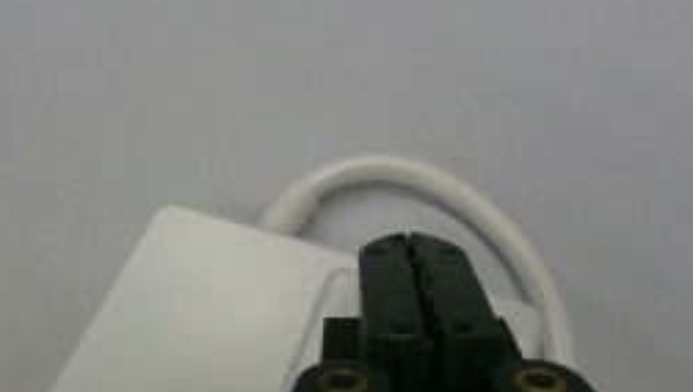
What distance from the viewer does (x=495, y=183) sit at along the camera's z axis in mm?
158

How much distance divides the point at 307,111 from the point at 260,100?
15mm

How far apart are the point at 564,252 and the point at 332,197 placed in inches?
2.36

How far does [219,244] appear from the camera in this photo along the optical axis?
0.412ft

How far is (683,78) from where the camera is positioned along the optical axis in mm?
174

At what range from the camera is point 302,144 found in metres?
0.169

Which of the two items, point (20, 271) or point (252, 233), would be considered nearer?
point (252, 233)

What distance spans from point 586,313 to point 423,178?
50mm

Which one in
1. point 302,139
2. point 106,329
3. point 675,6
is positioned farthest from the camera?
point 675,6

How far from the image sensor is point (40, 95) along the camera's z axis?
0.186m

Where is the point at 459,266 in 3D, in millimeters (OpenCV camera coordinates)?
(17, 11, 90)

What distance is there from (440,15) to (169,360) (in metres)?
0.137

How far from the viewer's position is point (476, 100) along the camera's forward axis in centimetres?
17.4

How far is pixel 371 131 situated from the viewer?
0.560ft

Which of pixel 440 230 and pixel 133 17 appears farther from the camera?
pixel 133 17

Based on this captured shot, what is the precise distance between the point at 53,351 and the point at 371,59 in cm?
11.9

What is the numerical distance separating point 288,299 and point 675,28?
150mm

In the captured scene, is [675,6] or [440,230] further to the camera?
[675,6]

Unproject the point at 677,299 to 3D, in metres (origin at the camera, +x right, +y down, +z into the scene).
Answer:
(0.077, 0.024, 0.137)

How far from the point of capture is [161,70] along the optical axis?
18.9 centimetres

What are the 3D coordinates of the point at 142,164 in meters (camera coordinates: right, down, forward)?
(-0.057, -0.009, 0.169)

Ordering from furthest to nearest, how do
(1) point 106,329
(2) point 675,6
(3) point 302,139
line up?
(2) point 675,6, (3) point 302,139, (1) point 106,329

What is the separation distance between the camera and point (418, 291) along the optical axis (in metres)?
0.087
